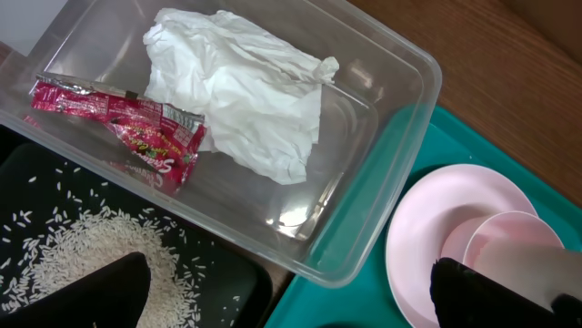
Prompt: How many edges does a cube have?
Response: A cube has 12 edges.

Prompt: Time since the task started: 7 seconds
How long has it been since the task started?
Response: It has been 7 seconds since the task started.

Prompt: Estimate how much forward motion is left before the fingertips draw even with the white napkin near [241, 91]. Answer in metres. No need to be exact.
Response: 0.20 meters.

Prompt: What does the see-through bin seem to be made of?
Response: Clear plastic

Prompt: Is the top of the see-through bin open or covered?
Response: The top of the bin is open.

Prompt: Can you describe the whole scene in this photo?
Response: A clear bin holding a crumpled white tissue and a red wrapper sits in the upper part of the view. Below it on the left, white rice grains are scattered on a black tray, and on the right a pink cup rests on a pink plate over a teal tray. Dark gripper fingers reach in from the bottom, and a brown wooden surface shows at the upper right.

